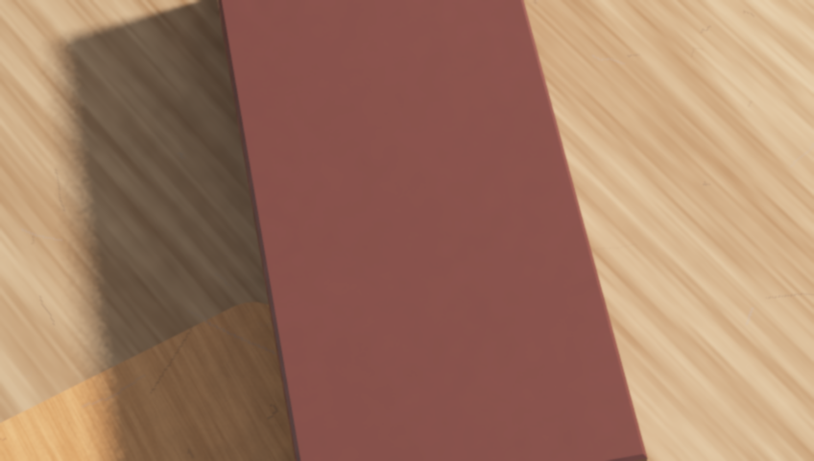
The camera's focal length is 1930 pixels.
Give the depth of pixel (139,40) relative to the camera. roughly 490 mm
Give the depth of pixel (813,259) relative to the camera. roughly 456 mm
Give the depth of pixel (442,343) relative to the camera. roughly 410 mm
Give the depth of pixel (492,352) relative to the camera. roughly 409 mm
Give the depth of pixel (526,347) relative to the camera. roughly 410 mm
